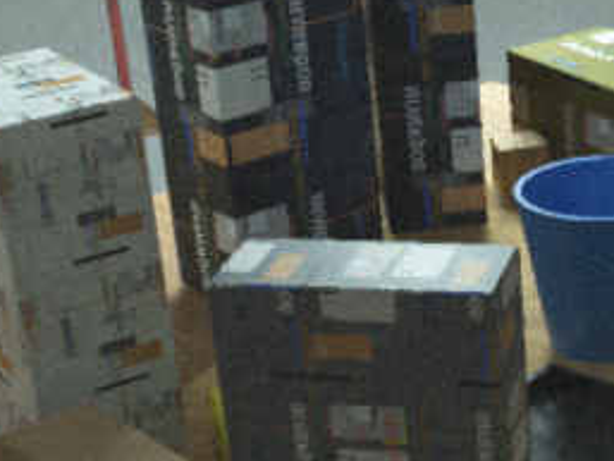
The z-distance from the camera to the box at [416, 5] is 966 mm.
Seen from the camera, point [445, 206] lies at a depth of 1007 mm.
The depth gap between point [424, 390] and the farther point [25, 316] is 200 mm.
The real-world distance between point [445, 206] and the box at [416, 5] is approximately 113 mm.
